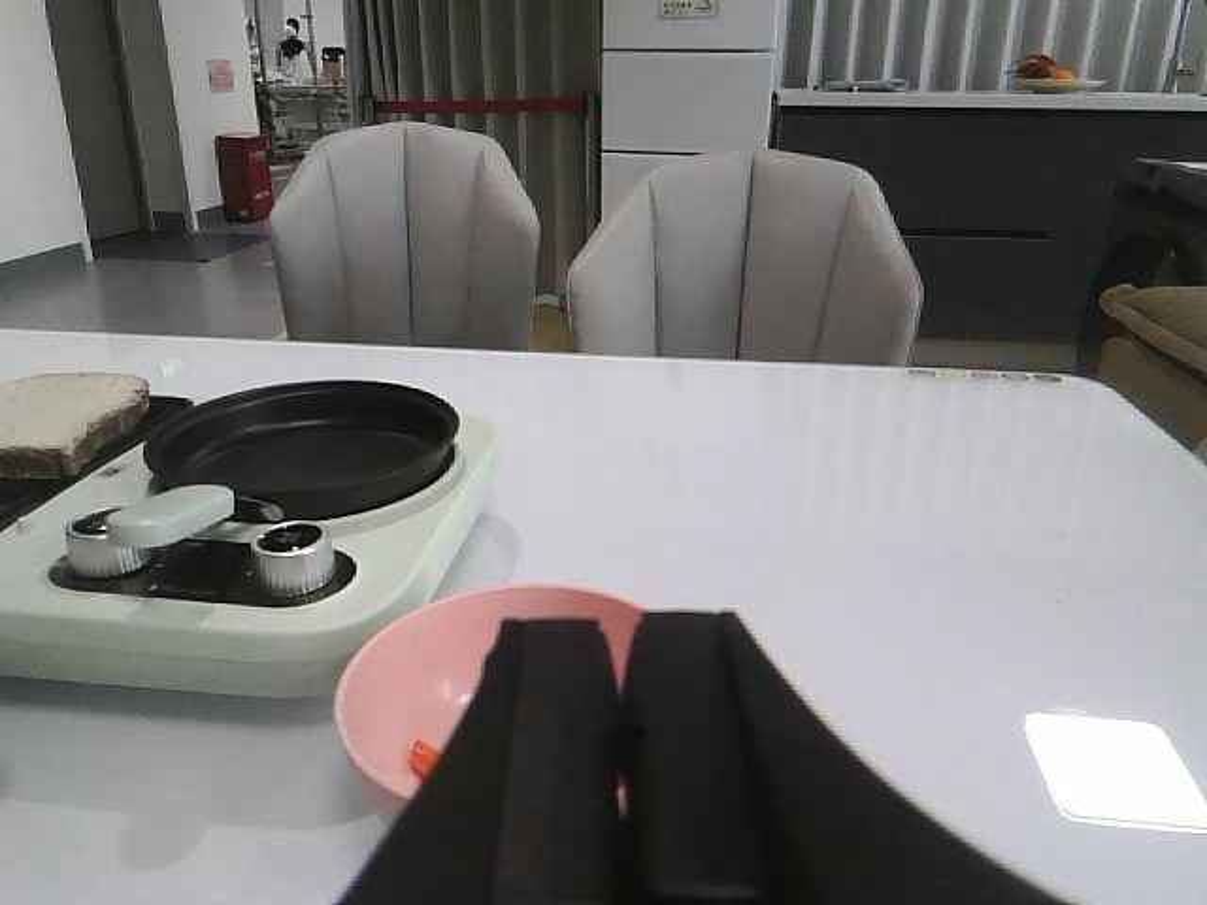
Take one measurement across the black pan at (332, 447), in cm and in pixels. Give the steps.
Physical size ≈ 16.0 cm
Edges: (144, 450), (451, 450)
Size in the image = 451 - 144 = 307 px
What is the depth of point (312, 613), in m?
0.38
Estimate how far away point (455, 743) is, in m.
0.09
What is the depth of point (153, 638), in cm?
37.5
